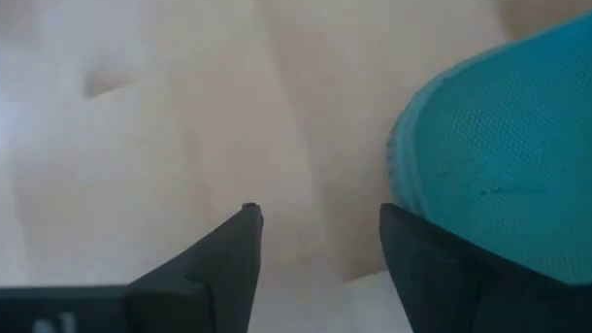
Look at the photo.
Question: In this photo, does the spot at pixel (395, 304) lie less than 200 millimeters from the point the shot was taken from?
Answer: Yep.

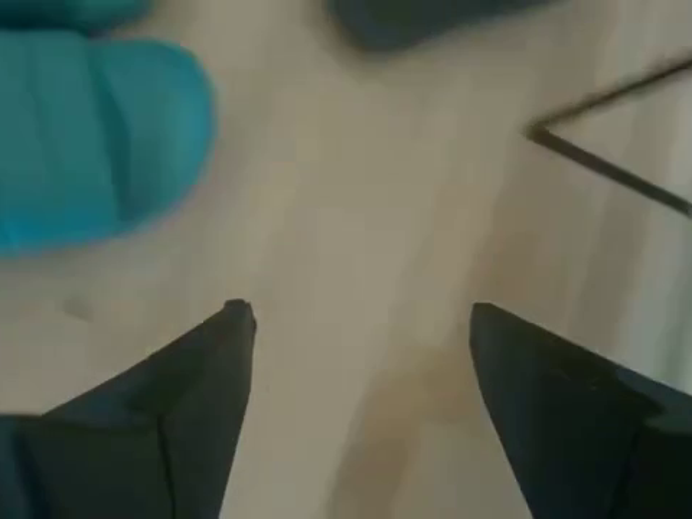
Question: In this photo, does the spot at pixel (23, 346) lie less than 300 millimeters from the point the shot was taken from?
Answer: Yep.

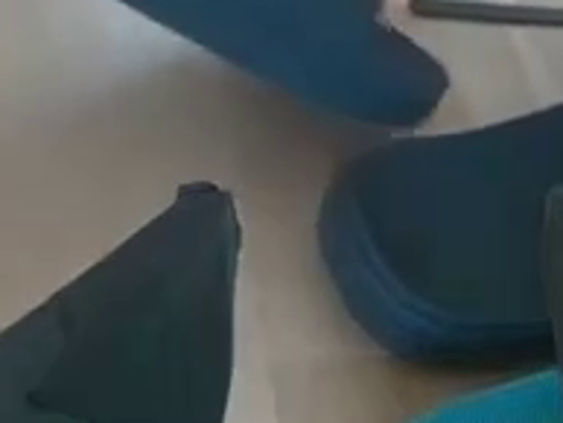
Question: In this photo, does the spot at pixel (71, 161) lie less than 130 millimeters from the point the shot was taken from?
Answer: Nope.

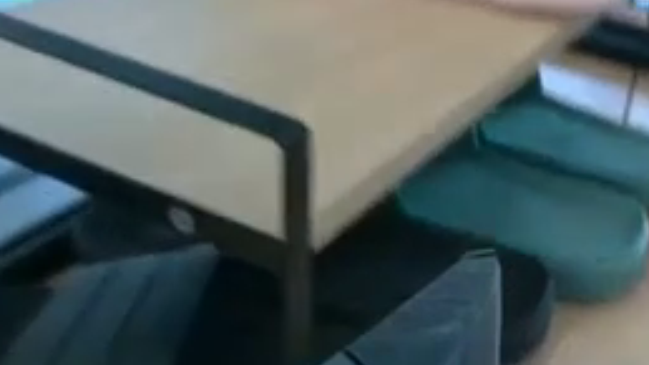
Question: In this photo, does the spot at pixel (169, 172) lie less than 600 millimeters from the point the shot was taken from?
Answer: Yep.

